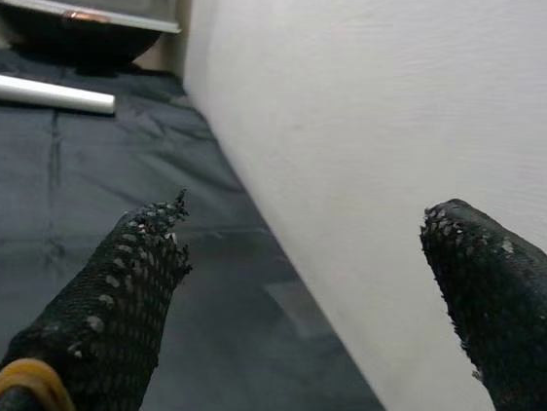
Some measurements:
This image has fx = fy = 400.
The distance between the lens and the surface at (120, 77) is thirty inches.
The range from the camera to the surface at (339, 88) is fourteen inches.
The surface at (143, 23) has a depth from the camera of twenty-nine inches.
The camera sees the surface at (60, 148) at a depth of nineteen inches.
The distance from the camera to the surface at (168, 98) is twenty-nine inches.
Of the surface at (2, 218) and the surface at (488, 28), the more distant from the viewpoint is the surface at (2, 218).
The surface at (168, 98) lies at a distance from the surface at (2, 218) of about eighteen inches.
